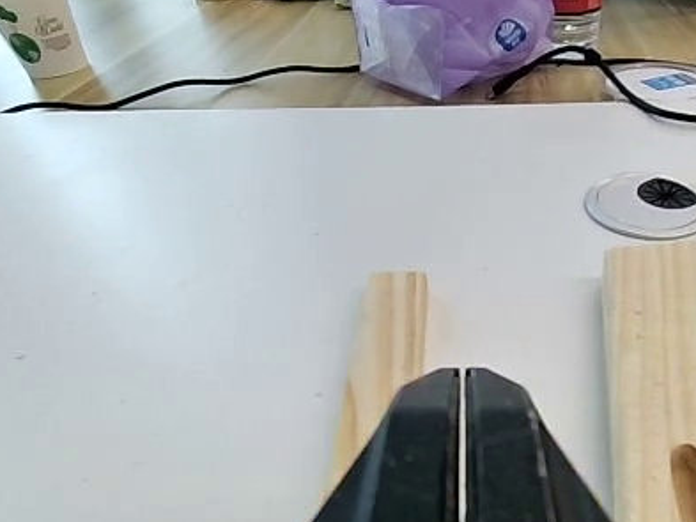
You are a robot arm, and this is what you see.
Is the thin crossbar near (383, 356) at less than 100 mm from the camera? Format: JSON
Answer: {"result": false}
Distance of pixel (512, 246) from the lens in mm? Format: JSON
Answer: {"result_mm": 238}
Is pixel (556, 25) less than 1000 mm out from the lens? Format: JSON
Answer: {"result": true}
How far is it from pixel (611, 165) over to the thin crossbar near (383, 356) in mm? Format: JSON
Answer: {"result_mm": 184}
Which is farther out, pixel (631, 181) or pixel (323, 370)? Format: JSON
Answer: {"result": "pixel (631, 181)"}
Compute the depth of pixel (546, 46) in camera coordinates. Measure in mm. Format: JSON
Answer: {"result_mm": 430}
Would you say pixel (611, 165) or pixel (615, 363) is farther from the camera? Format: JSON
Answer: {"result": "pixel (611, 165)"}
